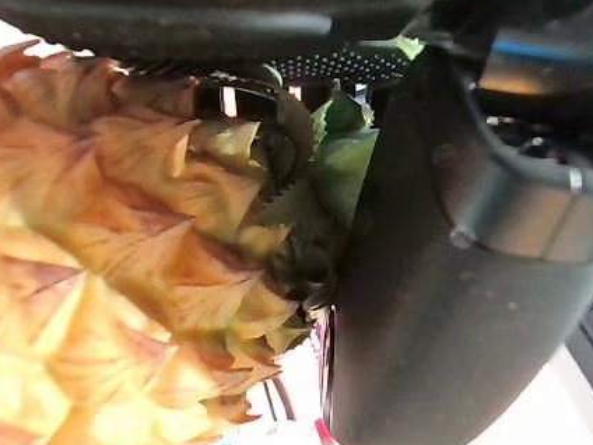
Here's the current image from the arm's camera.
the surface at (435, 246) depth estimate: 0.062 metres.
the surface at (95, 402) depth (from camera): 0.076 metres.
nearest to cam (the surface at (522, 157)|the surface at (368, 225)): The surface at (522, 157).
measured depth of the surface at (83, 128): 0.078 metres.
